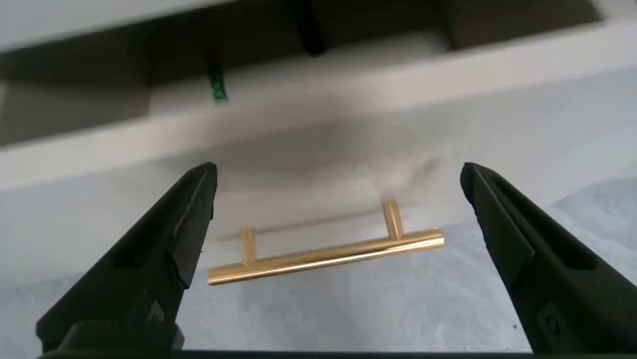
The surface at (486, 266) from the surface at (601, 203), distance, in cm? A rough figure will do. ~26 cm
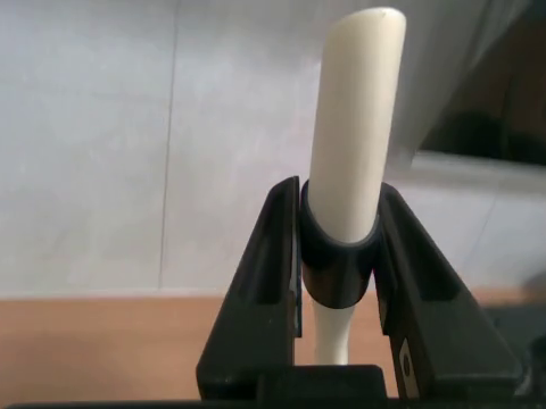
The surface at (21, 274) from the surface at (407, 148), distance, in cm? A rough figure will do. ~80 cm
